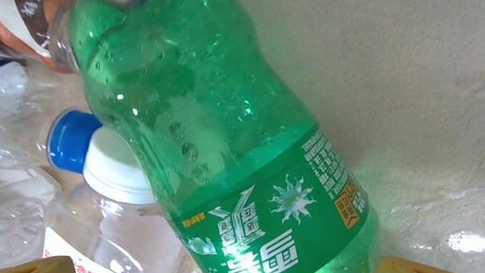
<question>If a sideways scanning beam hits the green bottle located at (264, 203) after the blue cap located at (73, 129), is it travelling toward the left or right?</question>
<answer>right</answer>
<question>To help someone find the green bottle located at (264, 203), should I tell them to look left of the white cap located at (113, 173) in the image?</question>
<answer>no</answer>
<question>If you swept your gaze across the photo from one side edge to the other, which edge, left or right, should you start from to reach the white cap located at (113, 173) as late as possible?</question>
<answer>right</answer>
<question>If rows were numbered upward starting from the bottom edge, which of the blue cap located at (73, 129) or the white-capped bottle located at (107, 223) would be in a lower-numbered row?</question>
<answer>the white-capped bottle</answer>
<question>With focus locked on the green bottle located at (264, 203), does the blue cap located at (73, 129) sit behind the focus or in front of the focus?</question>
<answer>behind the focus</answer>
